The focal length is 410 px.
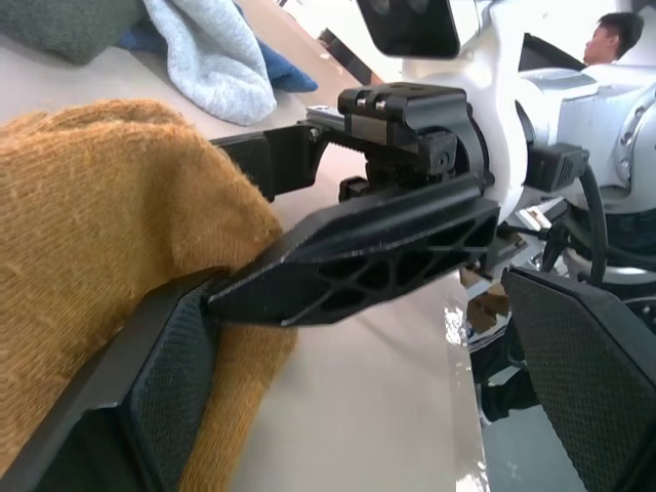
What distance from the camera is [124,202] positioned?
7.6 cm

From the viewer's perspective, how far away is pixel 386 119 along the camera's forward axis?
0.119 metres

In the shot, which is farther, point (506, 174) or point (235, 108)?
point (235, 108)

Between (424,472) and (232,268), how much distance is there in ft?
0.403

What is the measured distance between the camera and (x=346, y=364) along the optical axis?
16.9cm

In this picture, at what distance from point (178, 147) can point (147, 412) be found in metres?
0.049

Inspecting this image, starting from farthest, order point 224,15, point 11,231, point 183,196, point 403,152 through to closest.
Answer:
point 224,15 → point 403,152 → point 183,196 → point 11,231

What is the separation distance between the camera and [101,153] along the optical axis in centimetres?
7.0

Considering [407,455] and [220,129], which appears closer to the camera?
[407,455]

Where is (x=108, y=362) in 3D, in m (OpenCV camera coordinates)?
(-0.034, 0.017, 0.061)

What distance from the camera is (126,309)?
0.083 m

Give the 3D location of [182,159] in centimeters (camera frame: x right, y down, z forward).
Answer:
(-3.0, -1.9, 8.1)

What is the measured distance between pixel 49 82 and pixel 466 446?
0.782 ft

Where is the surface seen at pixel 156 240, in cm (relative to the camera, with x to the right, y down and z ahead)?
(-3.8, -0.2, 8.8)

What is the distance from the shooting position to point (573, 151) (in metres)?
0.149

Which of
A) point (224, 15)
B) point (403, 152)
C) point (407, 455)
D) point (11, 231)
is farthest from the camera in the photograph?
point (224, 15)

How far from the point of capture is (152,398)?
0.197 ft

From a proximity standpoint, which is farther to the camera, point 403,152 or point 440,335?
point 440,335

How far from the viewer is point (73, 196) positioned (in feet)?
0.223

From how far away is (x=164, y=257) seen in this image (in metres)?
0.092

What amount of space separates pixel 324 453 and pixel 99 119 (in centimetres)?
11.6

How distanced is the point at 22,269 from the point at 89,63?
0.510 feet
